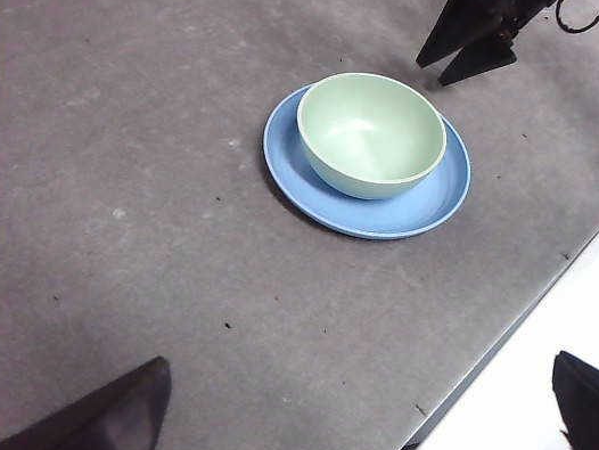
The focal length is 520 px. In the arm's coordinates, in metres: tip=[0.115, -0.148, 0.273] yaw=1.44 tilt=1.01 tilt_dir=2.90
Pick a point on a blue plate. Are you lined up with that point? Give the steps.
Blue plate: pixel (409, 214)
Spot straight below the gripper: below the picture
Gap right in the picture ≈ 0.084 m
Gap up in the picture ≈ 0.262 m
Picture right, in the arm's axes = (cos(yaw), sin(yaw)) = (cos(1.44), sin(1.44)) = (0.130, 0.991)
Picture up, in the arm's axes = (-sin(yaw), cos(yaw)) = (-0.991, 0.130)
Move = gap right × picture right + gap up × picture up = 0.084 × (0.130, 0.991) + 0.262 × (-0.991, 0.130) = (-0.249, 0.117) m
Goal = tip + move = (0.115, -0.148) + (-0.249, 0.117) = (-0.134, -0.031) m
Length of the move = √((-0.249)² + 0.117²) = 0.275 m
Lined up (within 0.02 m)? 0.275 ≥ 0.02, so no
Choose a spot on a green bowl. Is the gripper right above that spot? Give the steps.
Green bowl: pixel (374, 136)
Spot straight below the gripper: below the picture
Gap right in the picture ≈ 0.050 m
Gap up in the picture ≈ 0.355 m
Picture right, in the arm's axes = (cos(yaw), sin(yaw)) = (cos(1.44), sin(1.44)) = (0.130, 0.991)
Picture up, in the arm's axes = (-sin(yaw), cos(yaw)) = (-0.991, 0.130)
Move = gap right × picture right + gap up × picture up = 0.050 × (0.130, 0.991) + 0.355 × (-0.991, 0.130) = (-0.345, 0.096) m
Goal = tip + move = (0.115, -0.148) + (-0.345, 0.096) = (-0.230, -0.052) m
Length of the move = √((-0.345)² + 0.096²) = 0.358 m
Lined up (within 0.02 m)? 0.358 ≥ 0.02, so no
